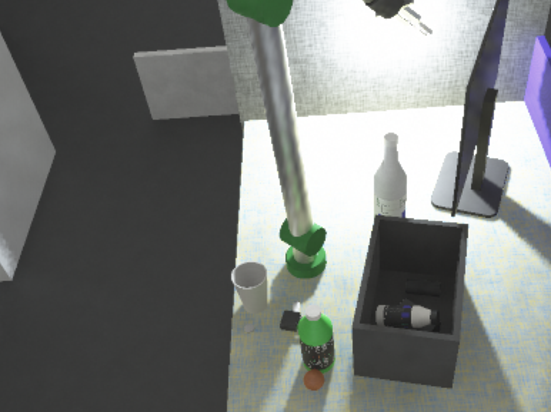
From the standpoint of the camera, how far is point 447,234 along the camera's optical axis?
4.621 feet

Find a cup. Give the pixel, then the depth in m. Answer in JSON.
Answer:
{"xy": [249, 278], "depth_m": 1.499}

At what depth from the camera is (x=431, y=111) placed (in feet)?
6.373

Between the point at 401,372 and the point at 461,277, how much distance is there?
0.225 meters

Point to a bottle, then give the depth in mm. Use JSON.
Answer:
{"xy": [406, 315], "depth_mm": 1319}

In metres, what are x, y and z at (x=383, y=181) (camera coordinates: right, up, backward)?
(0.237, 0.053, -1.467)

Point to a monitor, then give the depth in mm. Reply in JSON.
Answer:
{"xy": [478, 184], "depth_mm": 1666}

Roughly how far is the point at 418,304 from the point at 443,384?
0.211 meters

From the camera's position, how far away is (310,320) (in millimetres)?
1268

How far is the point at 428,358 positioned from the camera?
1248 millimetres

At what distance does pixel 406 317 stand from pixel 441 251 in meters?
0.208

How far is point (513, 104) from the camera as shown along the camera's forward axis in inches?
75.85

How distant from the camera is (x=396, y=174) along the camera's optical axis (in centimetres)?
145.5

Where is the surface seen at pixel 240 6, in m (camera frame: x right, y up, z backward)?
(-0.053, 0.311, -1.081)

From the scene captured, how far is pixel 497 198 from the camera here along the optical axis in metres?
1.652

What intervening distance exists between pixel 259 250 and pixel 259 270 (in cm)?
16.0

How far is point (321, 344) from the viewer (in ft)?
4.242
